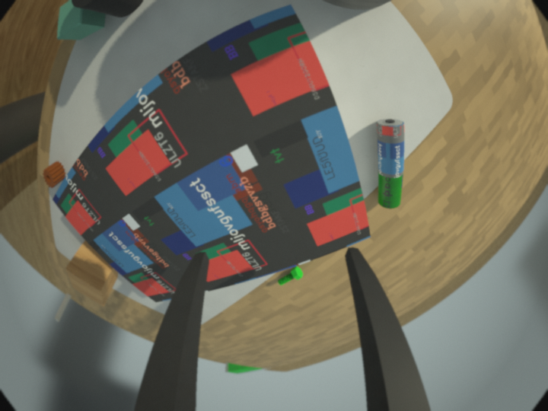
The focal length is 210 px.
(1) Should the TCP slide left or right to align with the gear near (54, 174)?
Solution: I'd say left.
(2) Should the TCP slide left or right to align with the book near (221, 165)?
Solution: I'd say left.
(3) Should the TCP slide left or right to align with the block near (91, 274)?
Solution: I'd say left.
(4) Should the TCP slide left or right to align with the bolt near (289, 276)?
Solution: I'd say right.
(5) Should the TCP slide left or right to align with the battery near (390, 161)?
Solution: I'd say right.
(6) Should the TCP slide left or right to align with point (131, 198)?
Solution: I'd say left.
